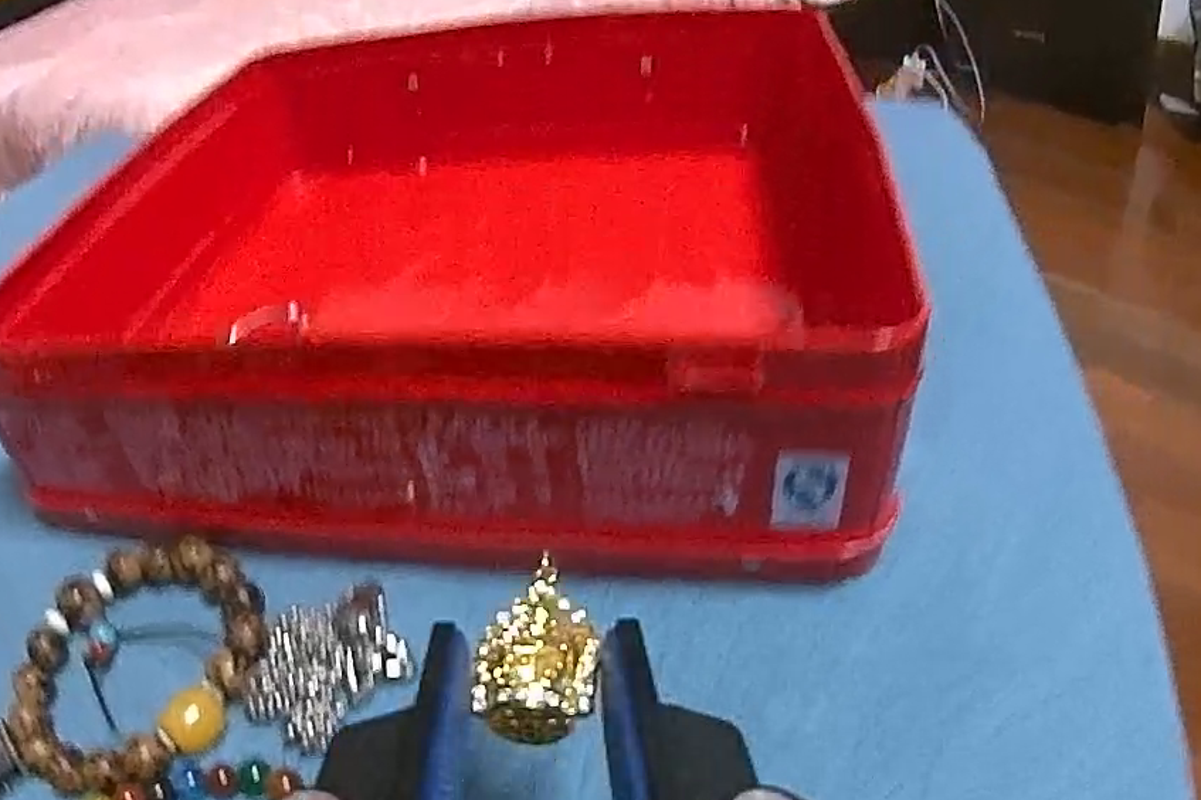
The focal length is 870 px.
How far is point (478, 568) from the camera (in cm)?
21.0
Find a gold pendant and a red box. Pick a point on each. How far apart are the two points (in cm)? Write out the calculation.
Gold pendant: at (535, 653), depth ≈ 12.4 cm
Red box: at (590, 288), depth ≈ 29.8 cm
Offset across the image ≈ 8.6 cm
Depth offset = 29.8 - 12.4 = 17.4 cm
Total distance = sqrt(offset across the image^2 + depth offset^2) = sqrt(8.6^2 + 17.4^2) = 19.4 cm
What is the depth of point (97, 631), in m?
0.20
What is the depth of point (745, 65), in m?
0.33
